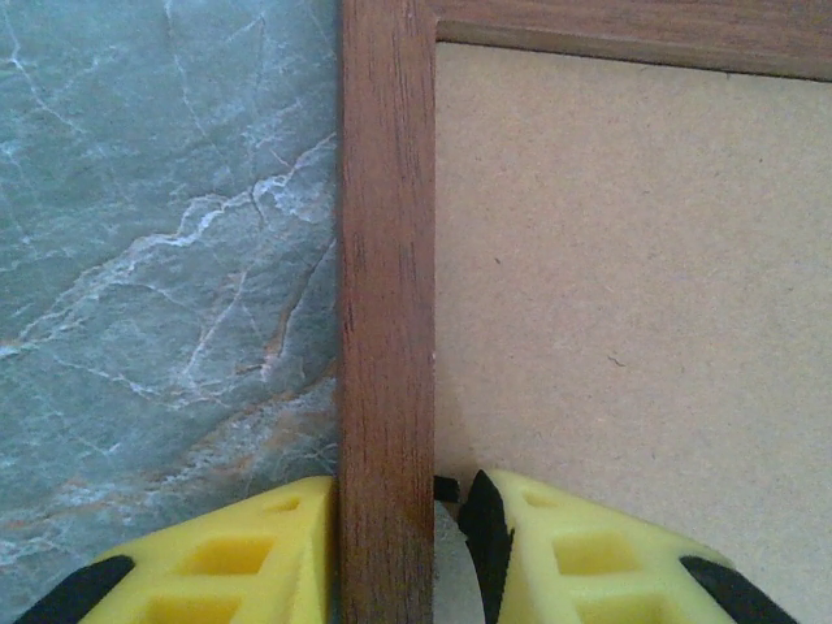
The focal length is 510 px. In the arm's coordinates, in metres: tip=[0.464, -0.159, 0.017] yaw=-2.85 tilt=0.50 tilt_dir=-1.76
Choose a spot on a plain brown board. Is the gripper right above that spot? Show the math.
Plain brown board: pixel (633, 213)
Spot straight below the gripper: (416, 502)
Error right in the picture ≈ 0.044 m
Error up in the picture ≈ 0.054 m
Picture right, in the arm's axes = (cos(yaw), sin(yaw)) = (cos(-2.85), sin(-2.85)) = (-0.958, -0.287)
Picture up, in the arm's axes = (-sin(yaw), cos(yaw)) = (0.287, -0.958)
Move = error right × picture right + error up × picture up = 0.044 × (-0.958, -0.287) + 0.054 × (0.287, -0.958) = (-0.027, -0.064) m
Target = tip + move = (0.464, -0.159) + (-0.027, -0.064) = (0.437, -0.223) m
Length of the move = √((-0.027)² + (-0.064)²) = 0.069 m
Lined up (within 0.02 m)? 0.069 ≥ 0.02, so no
